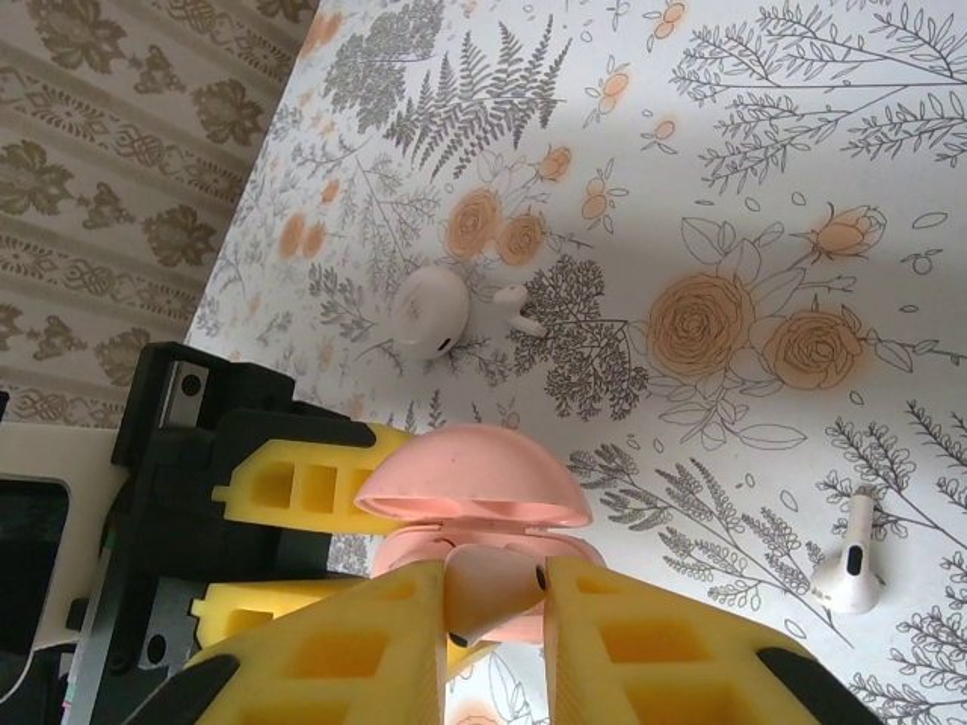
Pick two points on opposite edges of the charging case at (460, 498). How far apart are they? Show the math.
Real size ≈ 4.5 cm
Endpoints: (355, 503), (582, 493)
Size in the image = √((582 - 355)² + (503 - 493)²) = 227 px
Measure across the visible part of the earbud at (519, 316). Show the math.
Real size ≈ 2.5 cm
Endpoints: (505, 287), (529, 334)
Size in the image = √((529 - 505)² + (334 - 287)²) = 53 px
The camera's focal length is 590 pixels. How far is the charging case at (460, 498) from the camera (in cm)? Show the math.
Distance from the camera = focal length · real size / size in the image = 590 · 4.5 / 227 = 11.7 cm
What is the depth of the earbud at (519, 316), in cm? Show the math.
Distance from the camera = focal length · real size / size in the image = 590 · 2.5 / 53 = 27.8 cm
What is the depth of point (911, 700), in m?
0.151
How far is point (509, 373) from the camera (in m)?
0.275
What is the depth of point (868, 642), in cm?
16.0
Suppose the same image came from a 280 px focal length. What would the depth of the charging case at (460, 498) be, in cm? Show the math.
Distance from the camera = focal length · real size / size in the image = 280 · 4.5 / 227 = 5.6 cm
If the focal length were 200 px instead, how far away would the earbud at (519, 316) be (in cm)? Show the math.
Distance from the camera = focal length · real size / size in the image = 200 · 2.5 / 53 = 9.4 cm
